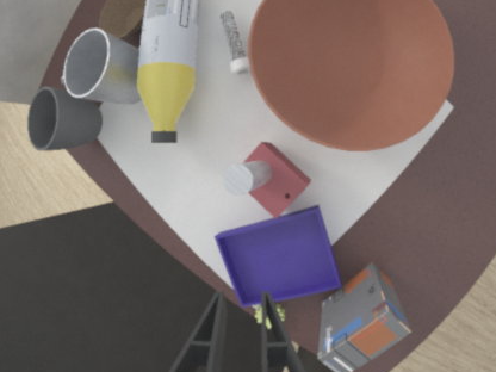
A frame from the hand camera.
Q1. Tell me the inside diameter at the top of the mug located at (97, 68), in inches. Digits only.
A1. 3.1

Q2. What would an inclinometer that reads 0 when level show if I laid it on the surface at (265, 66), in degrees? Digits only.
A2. 64

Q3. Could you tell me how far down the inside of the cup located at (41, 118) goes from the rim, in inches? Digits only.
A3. 3.5

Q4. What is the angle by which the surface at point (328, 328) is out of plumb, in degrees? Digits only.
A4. 0

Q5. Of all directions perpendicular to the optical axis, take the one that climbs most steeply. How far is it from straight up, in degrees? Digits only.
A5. 72

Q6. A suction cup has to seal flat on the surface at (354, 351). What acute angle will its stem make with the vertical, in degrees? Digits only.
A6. 0

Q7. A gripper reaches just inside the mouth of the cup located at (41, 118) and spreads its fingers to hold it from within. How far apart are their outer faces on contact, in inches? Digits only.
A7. 3.1

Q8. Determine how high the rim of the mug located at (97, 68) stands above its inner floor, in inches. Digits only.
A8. 3.5

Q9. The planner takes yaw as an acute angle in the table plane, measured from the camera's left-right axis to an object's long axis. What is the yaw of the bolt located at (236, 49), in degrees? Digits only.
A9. 73

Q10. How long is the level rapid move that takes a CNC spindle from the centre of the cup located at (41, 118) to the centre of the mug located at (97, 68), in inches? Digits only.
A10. 4.1

